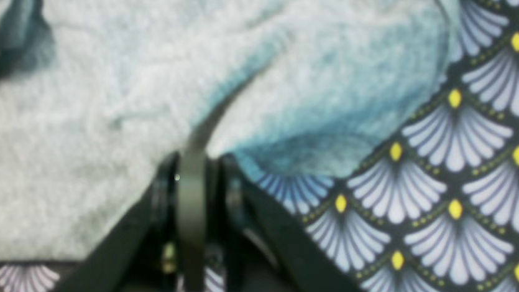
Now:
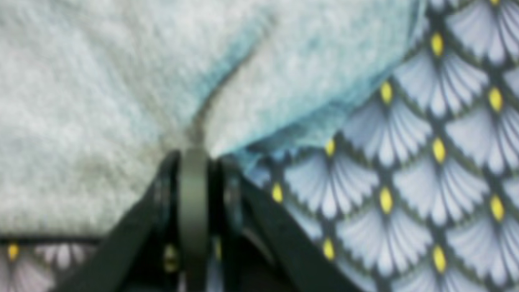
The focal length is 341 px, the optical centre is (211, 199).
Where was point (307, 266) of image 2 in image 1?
on the gripper
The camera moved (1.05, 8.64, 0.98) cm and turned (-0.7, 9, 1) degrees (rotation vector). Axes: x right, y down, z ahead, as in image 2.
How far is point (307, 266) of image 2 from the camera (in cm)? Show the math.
Match in image 1: it moves with the camera, so can't triangulate
Depth by eye ≈ 6.9 cm
